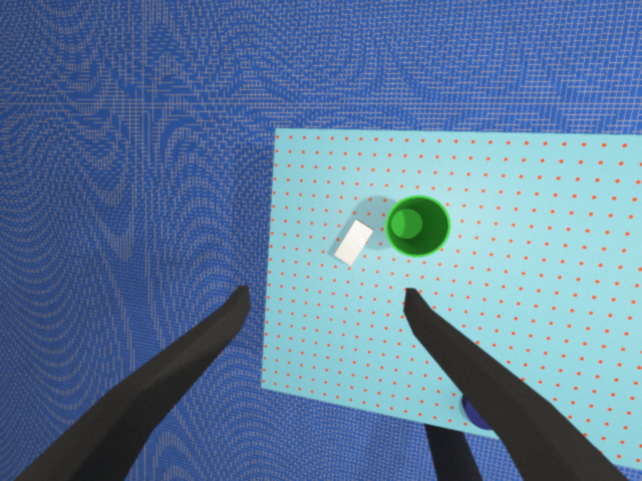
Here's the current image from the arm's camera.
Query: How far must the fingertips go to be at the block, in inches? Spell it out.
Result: Twelve inches
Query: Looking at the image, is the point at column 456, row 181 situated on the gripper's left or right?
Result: Right
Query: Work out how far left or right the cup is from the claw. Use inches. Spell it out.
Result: Six inches to the right
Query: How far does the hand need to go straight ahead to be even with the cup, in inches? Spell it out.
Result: Twelve inches
